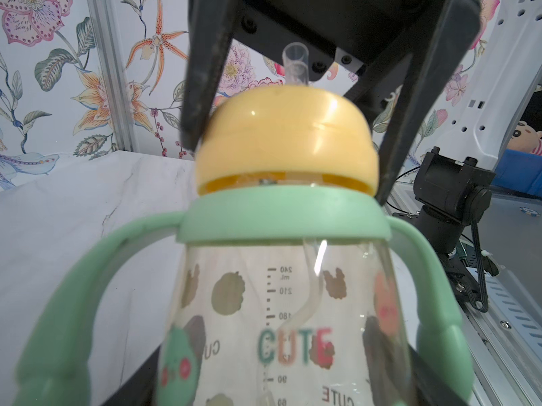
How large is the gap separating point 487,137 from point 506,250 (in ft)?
0.85

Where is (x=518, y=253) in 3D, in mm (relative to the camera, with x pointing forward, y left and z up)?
(377, -449, -86)

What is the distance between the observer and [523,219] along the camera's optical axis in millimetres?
495

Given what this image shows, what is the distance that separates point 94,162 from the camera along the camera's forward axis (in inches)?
22.89

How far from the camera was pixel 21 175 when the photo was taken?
510 mm

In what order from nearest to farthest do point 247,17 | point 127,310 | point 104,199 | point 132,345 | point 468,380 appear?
point 468,380
point 247,17
point 132,345
point 127,310
point 104,199

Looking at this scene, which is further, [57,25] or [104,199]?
[57,25]

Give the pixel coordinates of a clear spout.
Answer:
(296, 63)

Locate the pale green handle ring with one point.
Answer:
(283,217)

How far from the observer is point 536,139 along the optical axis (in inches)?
24.97

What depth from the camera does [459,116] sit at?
0.28 metres

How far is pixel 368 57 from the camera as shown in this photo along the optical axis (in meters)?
0.11

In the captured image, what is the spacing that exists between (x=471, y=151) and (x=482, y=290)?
0.17 meters

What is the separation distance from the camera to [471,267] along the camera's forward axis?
32.6cm

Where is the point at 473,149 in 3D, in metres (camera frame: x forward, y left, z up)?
(0.268, -0.259, 0.064)

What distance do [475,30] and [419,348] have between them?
10.7cm

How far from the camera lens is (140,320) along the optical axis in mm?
242

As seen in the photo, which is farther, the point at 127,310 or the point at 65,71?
the point at 65,71

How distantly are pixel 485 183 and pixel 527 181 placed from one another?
2.035ft

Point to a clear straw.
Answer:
[309, 299]
